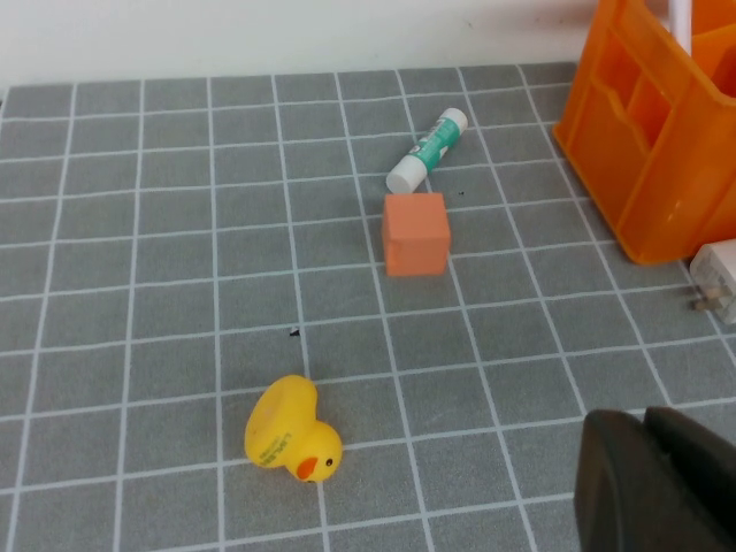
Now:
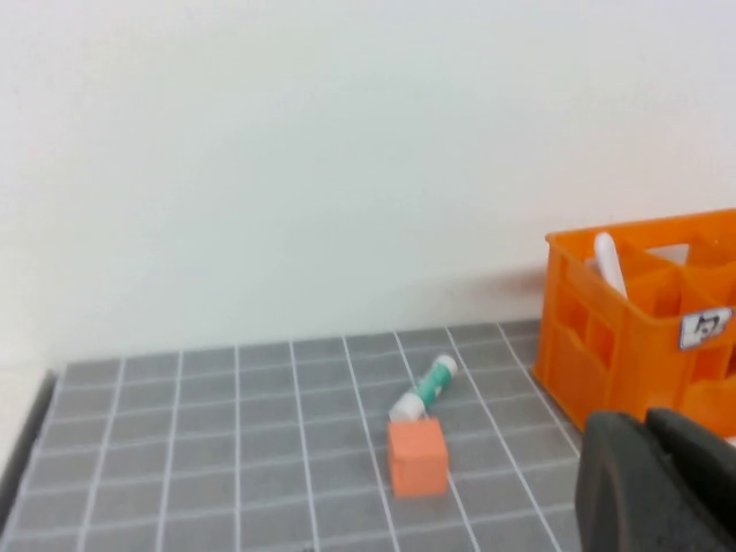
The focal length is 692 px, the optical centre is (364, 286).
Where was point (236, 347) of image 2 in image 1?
[208, 79]
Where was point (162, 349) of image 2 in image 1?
[120, 75]
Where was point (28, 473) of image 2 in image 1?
out of view
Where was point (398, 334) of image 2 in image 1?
[400, 73]
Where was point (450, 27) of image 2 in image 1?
out of view
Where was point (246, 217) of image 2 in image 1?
out of view
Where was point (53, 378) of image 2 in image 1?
out of view
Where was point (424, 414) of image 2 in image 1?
[426, 181]
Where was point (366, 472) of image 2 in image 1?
[357, 245]
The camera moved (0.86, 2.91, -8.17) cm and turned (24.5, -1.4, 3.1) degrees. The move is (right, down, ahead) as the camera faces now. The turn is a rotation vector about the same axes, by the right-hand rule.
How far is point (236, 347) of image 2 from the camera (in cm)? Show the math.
Match in image 1: (208, 79)
Lens distortion: small
With the camera's turn undone = (208, 79) rotated by (-24.5, 1.4, -3.1) degrees = (228, 389)
Parallax in y = 389 - 347 = 42 px
Pixels from centre = 389 - 286 = 103 px
Depth = (focal length * move down - pixels from centre * move ahead) / parallax = (692 * 2.91 - 103 * (-8.17)) / 42 = (2013.72 - (-841.51)) / 42 = 2855.23 / 42 = 68.0 cm
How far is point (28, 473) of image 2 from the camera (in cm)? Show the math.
Match in image 1: out of view, so can't triangulate
Depth ~ 52.6 cm
